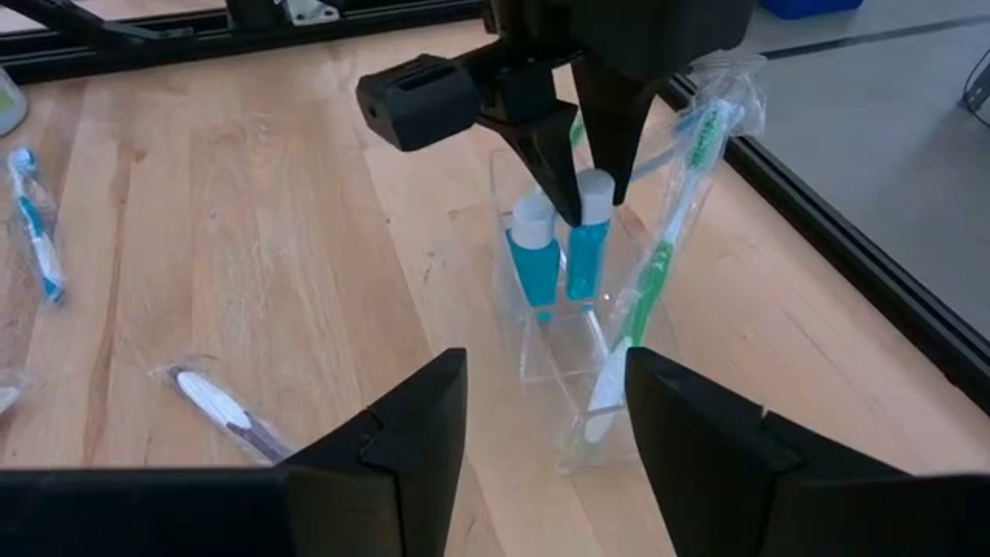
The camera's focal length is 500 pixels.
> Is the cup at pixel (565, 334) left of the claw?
no
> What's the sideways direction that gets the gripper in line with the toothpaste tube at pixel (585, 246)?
right
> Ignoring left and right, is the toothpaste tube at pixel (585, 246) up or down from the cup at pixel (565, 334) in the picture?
up
